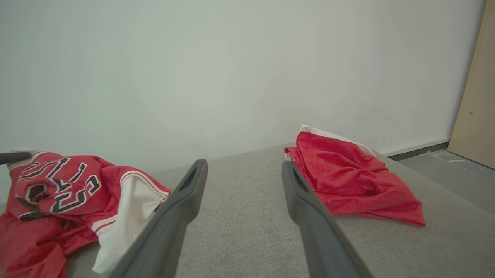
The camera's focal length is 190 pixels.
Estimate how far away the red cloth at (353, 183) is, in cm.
27.0
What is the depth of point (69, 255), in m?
0.241
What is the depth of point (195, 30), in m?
0.582
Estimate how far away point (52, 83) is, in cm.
57.9
